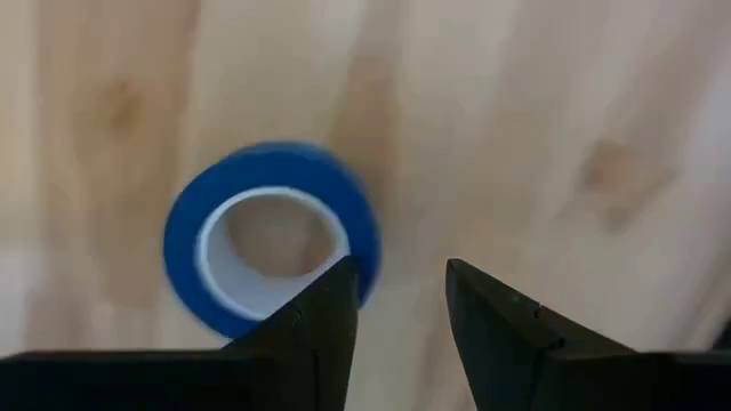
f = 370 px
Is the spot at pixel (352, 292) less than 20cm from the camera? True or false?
true
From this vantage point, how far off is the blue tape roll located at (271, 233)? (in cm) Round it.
about 14cm
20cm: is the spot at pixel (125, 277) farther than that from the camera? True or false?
false
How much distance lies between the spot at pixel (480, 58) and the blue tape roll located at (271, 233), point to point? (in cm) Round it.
about 10cm
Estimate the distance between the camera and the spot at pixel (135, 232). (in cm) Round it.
about 13cm
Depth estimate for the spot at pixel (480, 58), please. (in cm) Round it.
about 13cm
